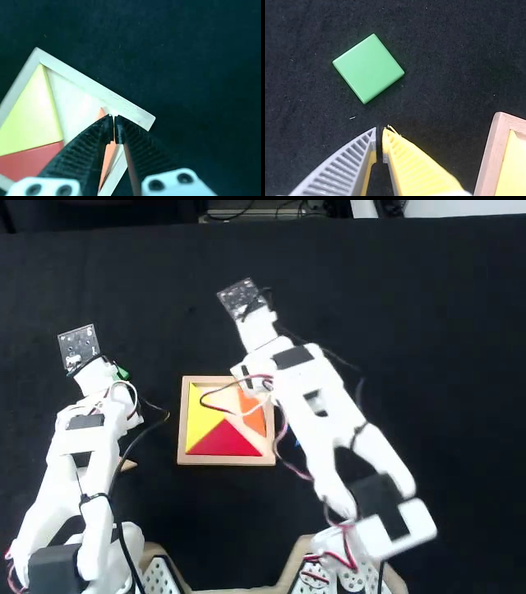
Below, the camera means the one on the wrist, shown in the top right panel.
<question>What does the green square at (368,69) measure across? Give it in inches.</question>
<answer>1.4 in</answer>
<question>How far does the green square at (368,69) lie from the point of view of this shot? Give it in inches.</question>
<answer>5.7 in</answer>
